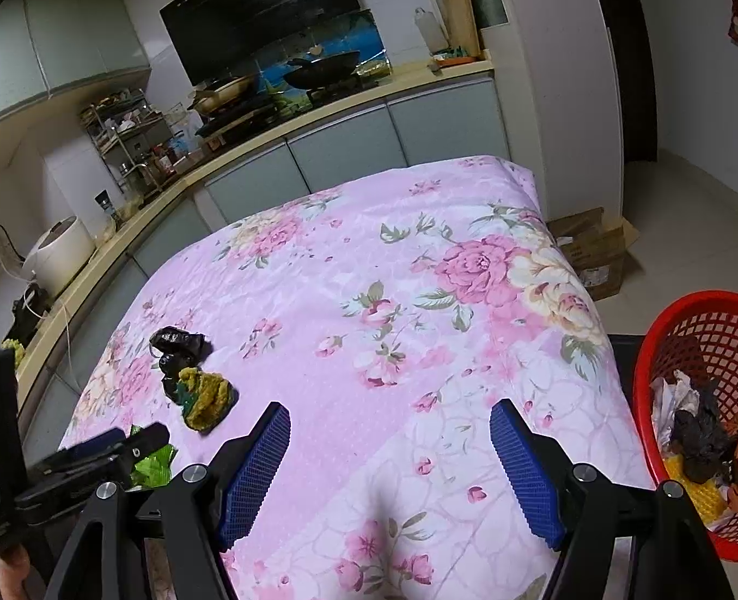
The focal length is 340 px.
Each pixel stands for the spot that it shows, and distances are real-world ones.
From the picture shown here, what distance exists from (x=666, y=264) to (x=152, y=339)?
4.995 feet

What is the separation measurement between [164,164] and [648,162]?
9.112ft

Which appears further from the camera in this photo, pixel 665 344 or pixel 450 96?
pixel 450 96

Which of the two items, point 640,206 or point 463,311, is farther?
point 640,206

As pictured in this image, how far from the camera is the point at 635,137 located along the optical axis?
143.4 centimetres

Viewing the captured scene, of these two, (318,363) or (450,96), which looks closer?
(318,363)

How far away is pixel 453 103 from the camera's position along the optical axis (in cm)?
96.6

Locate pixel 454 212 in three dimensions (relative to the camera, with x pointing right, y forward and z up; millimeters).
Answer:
(87, 329, 91)

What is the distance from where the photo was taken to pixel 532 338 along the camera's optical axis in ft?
0.61

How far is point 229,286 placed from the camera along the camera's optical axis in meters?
0.40

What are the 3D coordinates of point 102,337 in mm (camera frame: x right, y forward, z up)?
(-662, 632, -78)

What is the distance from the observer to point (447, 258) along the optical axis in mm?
274

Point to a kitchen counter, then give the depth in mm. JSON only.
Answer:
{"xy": [336, 108], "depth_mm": 988}

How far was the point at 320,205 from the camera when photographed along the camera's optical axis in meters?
0.46

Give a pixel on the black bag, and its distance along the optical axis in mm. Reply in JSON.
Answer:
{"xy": [178, 346], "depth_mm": 283}

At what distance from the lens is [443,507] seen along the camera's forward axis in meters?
0.13

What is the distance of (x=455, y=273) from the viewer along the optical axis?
0.26 meters

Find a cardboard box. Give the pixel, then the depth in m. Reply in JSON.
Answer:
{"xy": [598, 251], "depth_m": 0.847}

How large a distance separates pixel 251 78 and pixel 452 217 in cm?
128.3

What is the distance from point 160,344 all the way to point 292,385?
156 mm
